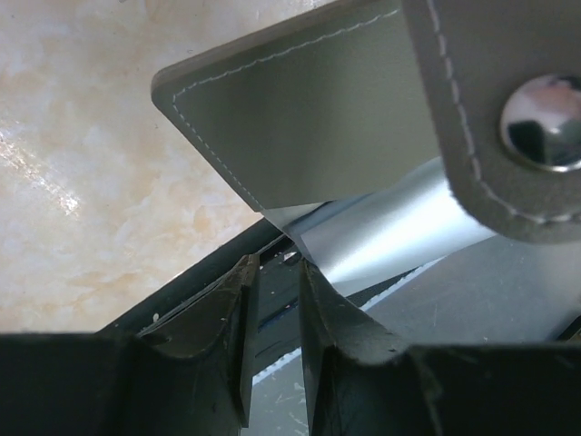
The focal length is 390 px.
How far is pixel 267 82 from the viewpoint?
0.073 m

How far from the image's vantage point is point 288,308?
1.243 feet

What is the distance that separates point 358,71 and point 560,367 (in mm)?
59

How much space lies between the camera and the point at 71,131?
242 millimetres

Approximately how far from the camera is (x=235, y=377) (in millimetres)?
108

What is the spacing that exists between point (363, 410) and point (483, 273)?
17.55 inches

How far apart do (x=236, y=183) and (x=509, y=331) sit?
0.552 m

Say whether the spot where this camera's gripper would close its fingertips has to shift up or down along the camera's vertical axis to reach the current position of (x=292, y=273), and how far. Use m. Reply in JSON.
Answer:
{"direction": "down", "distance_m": 0.032}

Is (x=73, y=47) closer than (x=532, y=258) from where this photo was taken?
Yes

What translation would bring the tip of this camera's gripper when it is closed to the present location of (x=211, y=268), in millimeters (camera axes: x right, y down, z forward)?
(-62, 24, 184)

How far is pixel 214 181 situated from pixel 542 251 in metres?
0.396

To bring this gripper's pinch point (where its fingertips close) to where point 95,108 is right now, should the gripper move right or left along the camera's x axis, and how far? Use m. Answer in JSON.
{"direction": "left", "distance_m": 0.117}

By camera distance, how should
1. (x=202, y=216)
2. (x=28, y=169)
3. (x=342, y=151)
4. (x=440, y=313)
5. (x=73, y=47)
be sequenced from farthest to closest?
(x=440, y=313)
(x=202, y=216)
(x=28, y=169)
(x=73, y=47)
(x=342, y=151)

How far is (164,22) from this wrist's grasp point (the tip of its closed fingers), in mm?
173

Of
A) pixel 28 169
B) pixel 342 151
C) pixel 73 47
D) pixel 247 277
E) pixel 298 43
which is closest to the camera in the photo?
pixel 298 43

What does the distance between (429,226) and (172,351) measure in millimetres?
95

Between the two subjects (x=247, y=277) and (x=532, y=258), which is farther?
(x=532, y=258)

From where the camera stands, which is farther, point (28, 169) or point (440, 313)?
point (440, 313)

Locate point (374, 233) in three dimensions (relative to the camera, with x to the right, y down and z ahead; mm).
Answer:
(27, 5, 129)

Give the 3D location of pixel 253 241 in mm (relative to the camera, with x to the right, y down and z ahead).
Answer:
(-32, 20, 334)

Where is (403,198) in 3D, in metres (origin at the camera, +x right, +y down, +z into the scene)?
(0.036, -0.006, 0.126)

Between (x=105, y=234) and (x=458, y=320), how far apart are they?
40.7 centimetres

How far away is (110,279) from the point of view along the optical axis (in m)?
0.304

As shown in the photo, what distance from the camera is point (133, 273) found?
309 mm

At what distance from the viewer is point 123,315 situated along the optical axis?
0.326 metres

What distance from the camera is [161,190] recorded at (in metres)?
0.281

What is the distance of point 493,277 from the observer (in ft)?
1.507
